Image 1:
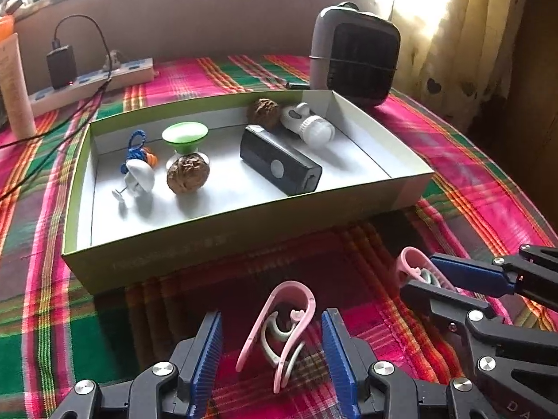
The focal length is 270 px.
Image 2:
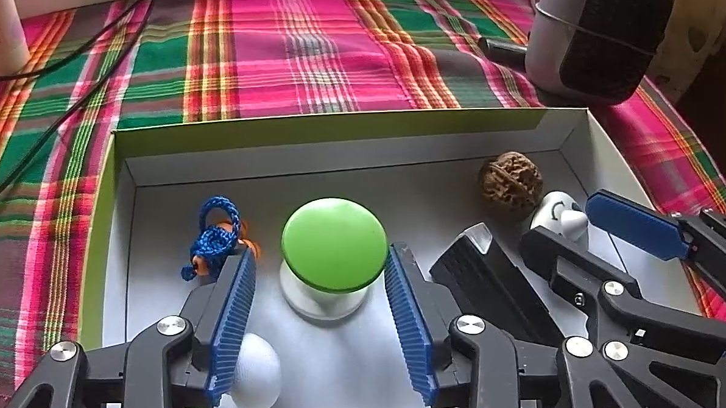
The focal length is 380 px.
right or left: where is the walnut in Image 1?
left
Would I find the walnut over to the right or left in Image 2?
right
